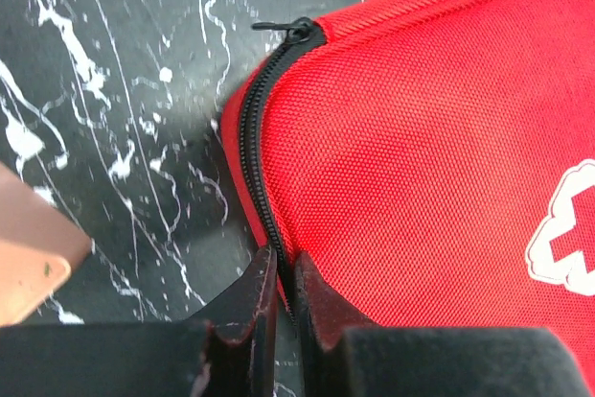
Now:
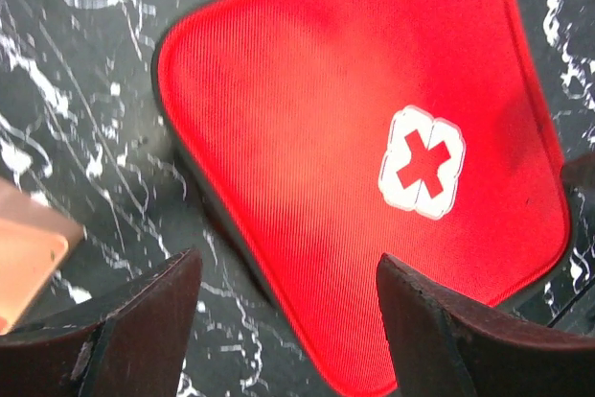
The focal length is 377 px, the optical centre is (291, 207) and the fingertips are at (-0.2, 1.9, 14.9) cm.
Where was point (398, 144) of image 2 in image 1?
[562, 207]
